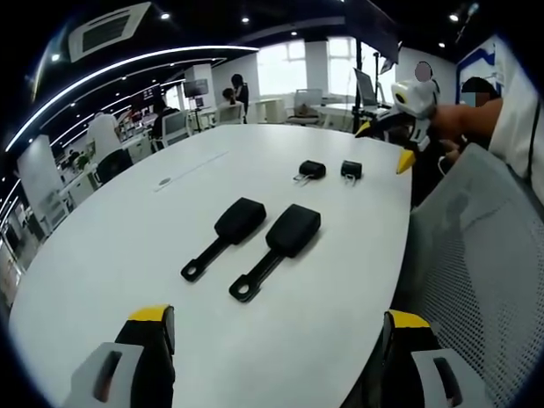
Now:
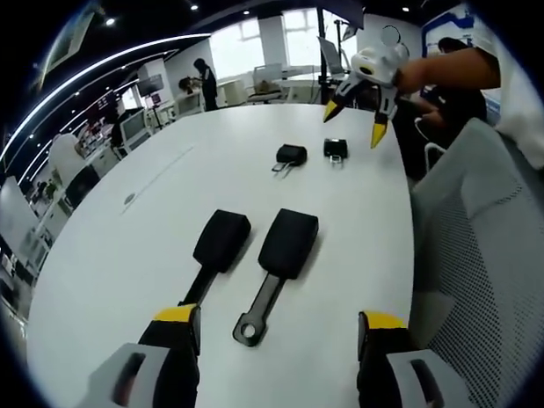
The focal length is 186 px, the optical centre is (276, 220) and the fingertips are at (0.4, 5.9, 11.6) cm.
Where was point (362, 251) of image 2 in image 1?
[355, 248]
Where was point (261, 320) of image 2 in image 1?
[256, 283]
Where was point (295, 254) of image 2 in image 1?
[296, 238]
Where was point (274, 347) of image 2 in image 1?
[261, 306]
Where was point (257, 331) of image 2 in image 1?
[250, 291]
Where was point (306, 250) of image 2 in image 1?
[307, 237]
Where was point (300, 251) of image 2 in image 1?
[301, 237]
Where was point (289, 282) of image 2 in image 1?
[287, 259]
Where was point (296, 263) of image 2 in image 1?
[296, 246]
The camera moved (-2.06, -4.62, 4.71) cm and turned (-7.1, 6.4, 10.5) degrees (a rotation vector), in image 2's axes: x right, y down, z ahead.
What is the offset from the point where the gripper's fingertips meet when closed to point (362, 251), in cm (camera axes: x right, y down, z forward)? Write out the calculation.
Same point in image 1: (355, 248)
Lens distortion: small
With the camera's turn undone = (355, 248) rotated by (7.1, -6.4, -10.5) degrees = (333, 212)
Disparity in y = 212 − 251 = -39 px
Pixels from centre = 212 − 220 = -8 px
Depth = (focal length × move down − pixels from centre × move ahead) ÷ disparity = (186 × (-4.62) − (-8) × 4.71) ÷ (-39) = (-859.32 − (-37.68)) ÷ (-39) = -821.64 ÷ (-39) = 21.1 cm
Right of the camera ≈ 10.6 cm
Down from the camera ≈ 3.7 cm
From the fingertips = (right, down, depth) − fingertips = (10.6, 3.7, 21.1) − (0.4, 5.9, 11.6) = (10.2, -2.2, 9.5) cm
Is that point where the fingertips would close? no
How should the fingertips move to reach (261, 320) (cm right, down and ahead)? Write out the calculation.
Same point in image 1: (256, 283)
Lens distortion: too large to triangulate
Depth ≈ 16.4 cm
Right of the camera ≈ -1.5 cm
Down from the camera ≈ 9.8 cm
From the fingertips = (right, down, depth) − fingertips = (-1.5, 9.8, 16.4) − (0.4, 5.9, 11.6) = (-1.9, 3.9, 4.8) cm
Is that point where the fingertips would close? no
